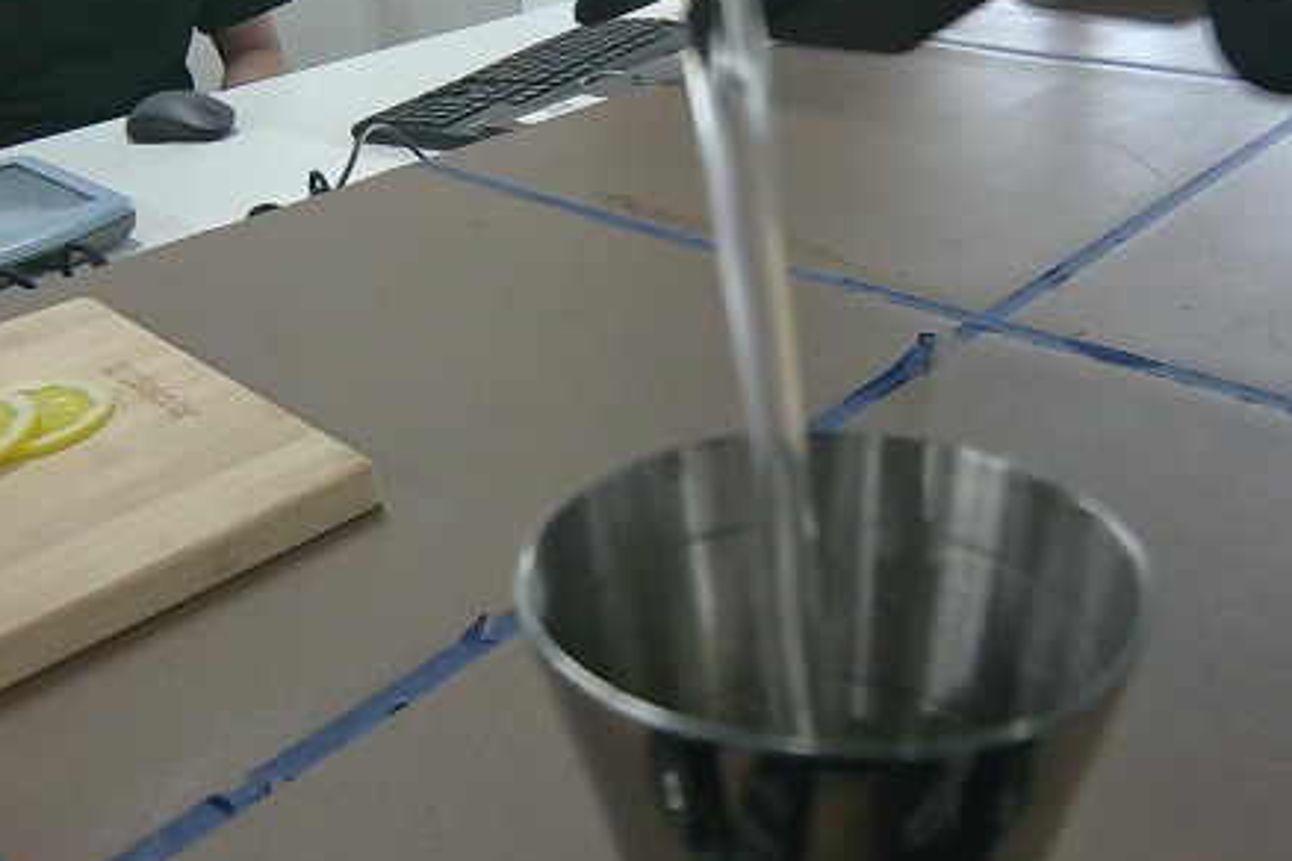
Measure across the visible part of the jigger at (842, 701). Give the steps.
Real span ≈ 5.1 cm
Edges: (561, 701), (1113, 701)
Span in the image = 1113 - 561 = 552 px
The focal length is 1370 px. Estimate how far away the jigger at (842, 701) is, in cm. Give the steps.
Depth = focal length * real span / span in the image = 1370 * 5.1 / 552 = 12.7 cm
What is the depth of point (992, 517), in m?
0.15
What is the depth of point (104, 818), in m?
0.34
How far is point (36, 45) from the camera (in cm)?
161.8
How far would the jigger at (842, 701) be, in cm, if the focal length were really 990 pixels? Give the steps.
Depth = focal length * real span / span in the image = 990 * 5.1 / 552 = 9.1 cm
